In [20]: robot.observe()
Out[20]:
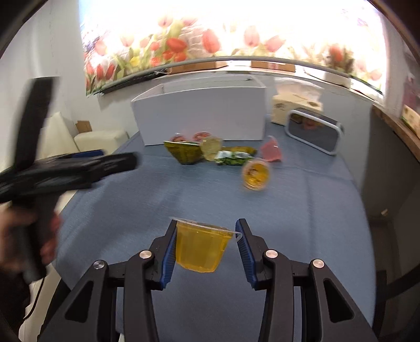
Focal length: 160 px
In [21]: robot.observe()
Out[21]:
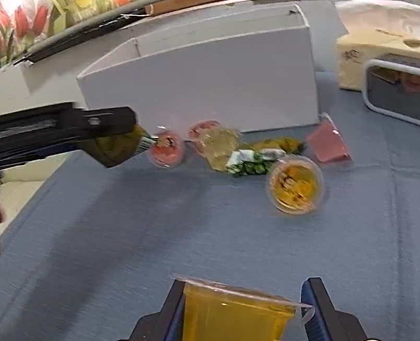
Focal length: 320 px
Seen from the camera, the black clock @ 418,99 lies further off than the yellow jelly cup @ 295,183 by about 49 mm.
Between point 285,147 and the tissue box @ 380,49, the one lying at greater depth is the tissue box @ 380,49.
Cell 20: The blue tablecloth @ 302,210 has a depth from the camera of 196 mm.
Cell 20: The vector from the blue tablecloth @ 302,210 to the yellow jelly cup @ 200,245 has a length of 170 mm.
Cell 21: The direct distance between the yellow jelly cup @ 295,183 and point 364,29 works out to 285 mm.
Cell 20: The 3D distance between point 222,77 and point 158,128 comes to 260 mm.
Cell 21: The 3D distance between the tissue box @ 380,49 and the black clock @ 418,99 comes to 97 mm.
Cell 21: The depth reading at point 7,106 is 1069 mm.
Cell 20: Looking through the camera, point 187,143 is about 263 mm away.
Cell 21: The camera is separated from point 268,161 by 297 mm.
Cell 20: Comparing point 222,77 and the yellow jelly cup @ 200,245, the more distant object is point 222,77.
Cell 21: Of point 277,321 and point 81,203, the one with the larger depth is point 81,203.
